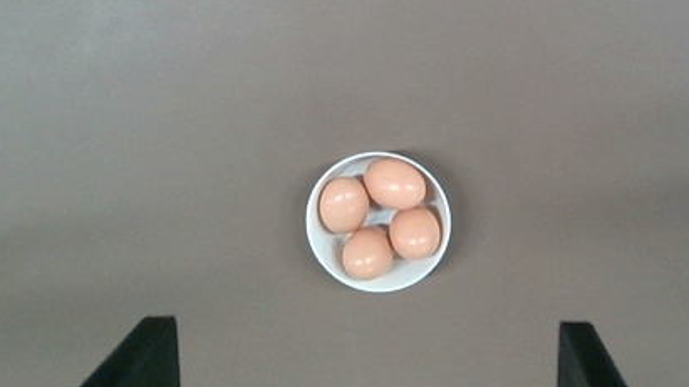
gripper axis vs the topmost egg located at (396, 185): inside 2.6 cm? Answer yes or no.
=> no
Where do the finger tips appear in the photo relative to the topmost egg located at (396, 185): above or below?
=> The finger tips appear below the topmost egg located at (396, 185) in the photo.
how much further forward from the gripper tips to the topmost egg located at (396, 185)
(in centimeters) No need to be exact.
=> About 36 cm along the axis.
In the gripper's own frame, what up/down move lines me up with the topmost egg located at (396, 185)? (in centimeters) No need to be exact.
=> The gripper's vertical error to the topmost egg located at (396, 185), expressed in its own frame, is 5 cm down.
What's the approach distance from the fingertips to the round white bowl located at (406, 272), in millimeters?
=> Around 361 mm to go.
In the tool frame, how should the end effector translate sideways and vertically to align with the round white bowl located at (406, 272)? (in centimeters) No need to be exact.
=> It's 1 cm to the right and 13 cm down in the gripper's frame.
